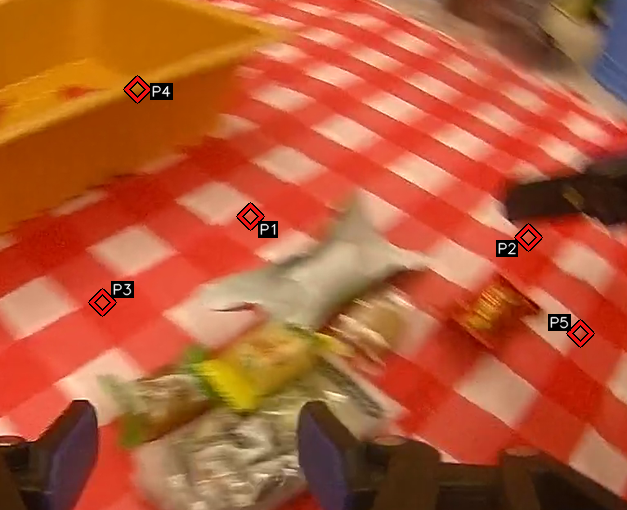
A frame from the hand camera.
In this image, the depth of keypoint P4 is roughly 0.27 metres.
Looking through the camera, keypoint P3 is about 0.26 metres away.
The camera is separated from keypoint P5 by 0.27 metres.
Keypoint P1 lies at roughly 0.31 metres from the camera.
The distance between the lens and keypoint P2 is 0.33 metres.
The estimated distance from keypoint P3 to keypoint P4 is 0.10 metres.
